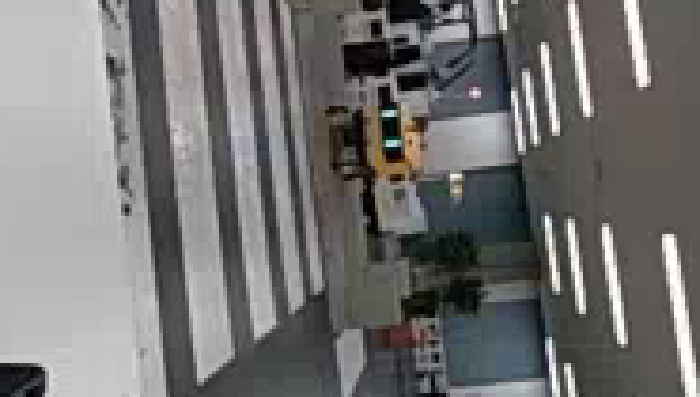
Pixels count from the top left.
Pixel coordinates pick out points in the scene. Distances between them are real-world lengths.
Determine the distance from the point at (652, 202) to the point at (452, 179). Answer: The estimated distance from the point at (452, 179) to the point at (652, 202) is 3766mm.
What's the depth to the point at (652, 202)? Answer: Looking through the camera, the point at (652, 202) is about 6603mm away.
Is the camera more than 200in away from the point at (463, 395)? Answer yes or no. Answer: Yes.
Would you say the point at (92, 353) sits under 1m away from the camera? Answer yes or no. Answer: Yes.
